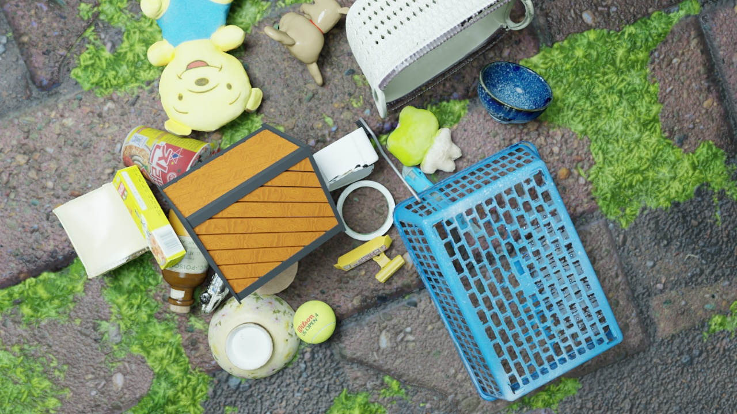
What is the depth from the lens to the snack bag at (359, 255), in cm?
82.9
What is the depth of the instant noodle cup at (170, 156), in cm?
77.6
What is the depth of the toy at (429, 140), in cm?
82.1
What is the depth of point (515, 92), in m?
0.78
